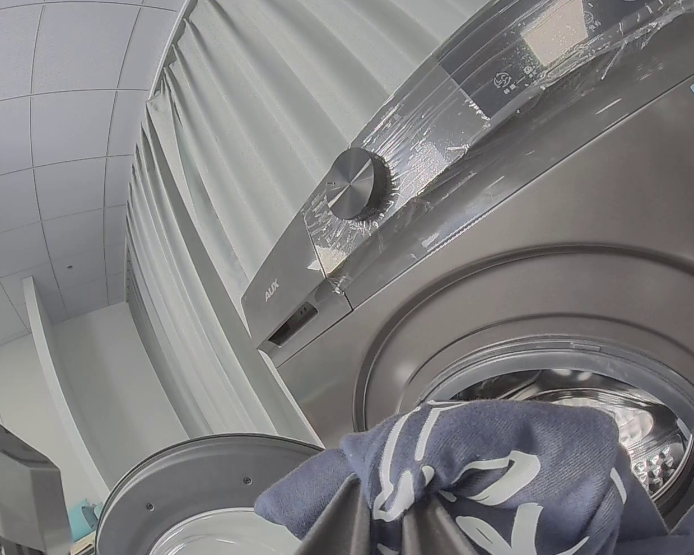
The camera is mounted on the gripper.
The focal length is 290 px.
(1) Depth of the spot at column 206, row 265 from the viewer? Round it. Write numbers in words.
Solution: One hundred thirty-eight centimetres
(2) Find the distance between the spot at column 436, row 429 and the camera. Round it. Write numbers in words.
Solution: Seven centimetres
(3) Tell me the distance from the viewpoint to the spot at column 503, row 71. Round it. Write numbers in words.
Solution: Fifteen centimetres
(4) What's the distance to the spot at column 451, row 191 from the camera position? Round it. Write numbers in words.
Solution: Nineteen centimetres
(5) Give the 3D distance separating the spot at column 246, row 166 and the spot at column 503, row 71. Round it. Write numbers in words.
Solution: One hundred eighteen centimetres
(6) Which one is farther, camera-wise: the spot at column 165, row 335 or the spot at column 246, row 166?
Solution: The spot at column 165, row 335
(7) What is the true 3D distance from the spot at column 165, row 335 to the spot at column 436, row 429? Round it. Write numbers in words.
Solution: Two hundred fifty-five centimetres
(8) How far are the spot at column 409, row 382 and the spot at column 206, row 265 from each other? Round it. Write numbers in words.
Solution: One hundred thirty-five centimetres
